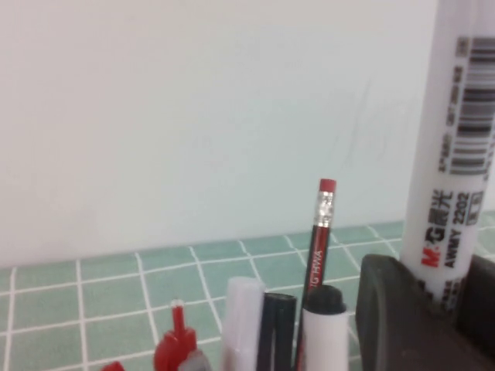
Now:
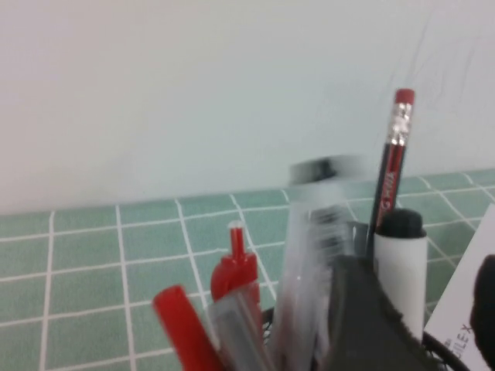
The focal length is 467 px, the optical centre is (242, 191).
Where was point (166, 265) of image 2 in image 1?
[125, 321]
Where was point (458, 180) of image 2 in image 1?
[403, 228]
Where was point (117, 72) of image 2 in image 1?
[79, 138]
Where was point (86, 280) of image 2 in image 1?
[45, 339]
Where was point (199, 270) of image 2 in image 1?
[157, 326]
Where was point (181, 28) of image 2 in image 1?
[140, 98]
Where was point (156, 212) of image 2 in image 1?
[117, 266]
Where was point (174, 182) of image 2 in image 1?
[135, 236]
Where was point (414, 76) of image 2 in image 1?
[358, 137]
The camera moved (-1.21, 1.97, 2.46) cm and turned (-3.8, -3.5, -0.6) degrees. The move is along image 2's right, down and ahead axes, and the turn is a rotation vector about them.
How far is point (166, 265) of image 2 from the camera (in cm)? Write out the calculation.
Same point in image 1: (125, 321)
Lens distortion: small
Without the rotation = (125, 321) rotated by (3.8, 3.5, 0.6) degrees = (155, 286)
Disparity in y = 286 - 265 = 21 px
Pixels from centre = 286 - 191 = 95 px
Depth = (focal length · move down - pixels from centre · move ahead) / disparity = (467 · 1.97 - 95 · 2.46) / 21 = (919.99 - 233.7) / 21 = 686.29 / 21 = 32.7 cm
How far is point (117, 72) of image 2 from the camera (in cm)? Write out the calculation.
Same point in image 1: (79, 138)
Lens distortion: small
Without the rotation = (79, 138) rotated by (3.8, 3.5, 0.6) degrees = (110, 106)
Disparity in y = 106 - 72 = 34 px
Pixels from centre = 106 - 191 = -85 px
Depth = (focal length · move down - pixels from centre · move ahead) / disparity = (467 · 1.97 - (-85) · 2.46) / 34 = (919.99 - (-209.1)) / 34 = 1129.09 / 34 = 33.2 cm
